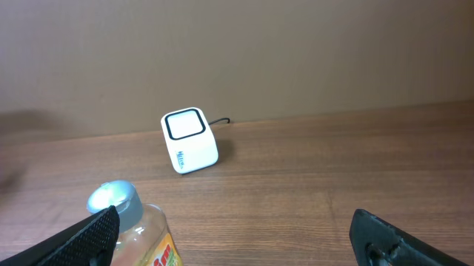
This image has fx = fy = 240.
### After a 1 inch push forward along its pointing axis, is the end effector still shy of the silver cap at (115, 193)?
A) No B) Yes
B)

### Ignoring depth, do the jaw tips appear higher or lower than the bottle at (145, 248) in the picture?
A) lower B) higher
B)

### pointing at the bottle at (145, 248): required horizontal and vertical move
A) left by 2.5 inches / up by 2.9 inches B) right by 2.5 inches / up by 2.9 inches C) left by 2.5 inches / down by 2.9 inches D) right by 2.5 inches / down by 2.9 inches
C)

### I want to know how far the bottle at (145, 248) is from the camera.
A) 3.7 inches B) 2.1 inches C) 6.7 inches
C)

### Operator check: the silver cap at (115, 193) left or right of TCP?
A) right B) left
B)

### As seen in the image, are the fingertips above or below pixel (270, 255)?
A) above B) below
A)

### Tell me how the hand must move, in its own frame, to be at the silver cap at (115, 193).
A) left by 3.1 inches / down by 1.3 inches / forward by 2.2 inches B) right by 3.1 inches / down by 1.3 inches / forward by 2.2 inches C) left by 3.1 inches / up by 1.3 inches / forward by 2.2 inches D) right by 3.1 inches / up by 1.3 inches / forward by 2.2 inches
A)

